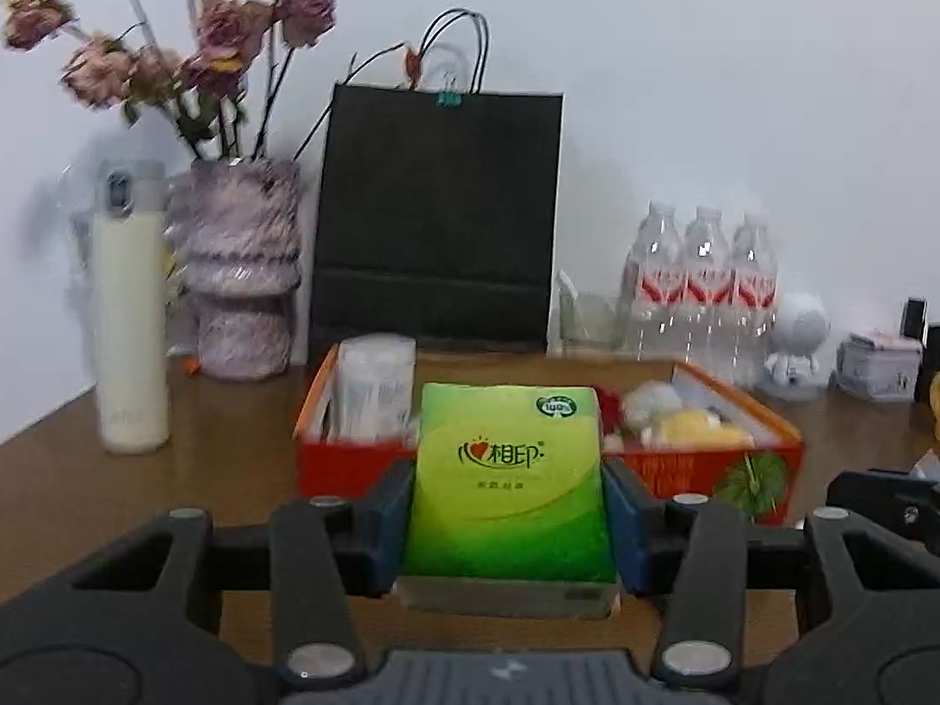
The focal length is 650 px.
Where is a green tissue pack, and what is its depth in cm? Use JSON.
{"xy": [510, 479], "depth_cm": 13.5}
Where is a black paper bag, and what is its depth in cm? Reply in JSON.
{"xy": [437, 220], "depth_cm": 65.3}
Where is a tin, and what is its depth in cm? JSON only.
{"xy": [881, 367], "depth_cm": 76.0}
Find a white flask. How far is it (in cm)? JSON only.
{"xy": [129, 315], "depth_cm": 42.7}
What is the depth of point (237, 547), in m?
0.09
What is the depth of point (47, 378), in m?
0.74
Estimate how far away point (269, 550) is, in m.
0.09
